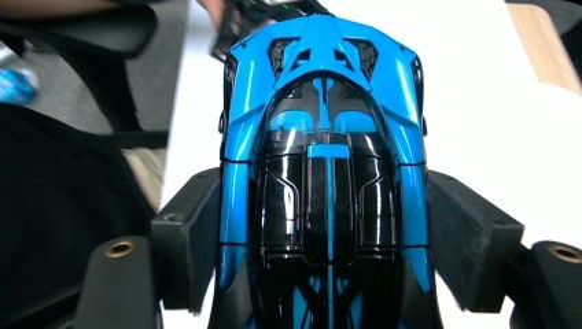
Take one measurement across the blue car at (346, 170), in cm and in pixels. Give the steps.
Actual span ≈ 5.8 cm
Edge pixels: (221, 172), (426, 170)
Apparent span = √((426 − 221)² + (172 − 170)²) = 205 px
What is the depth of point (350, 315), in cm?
7.5
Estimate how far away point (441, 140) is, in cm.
38.1
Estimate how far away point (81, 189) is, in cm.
37.1
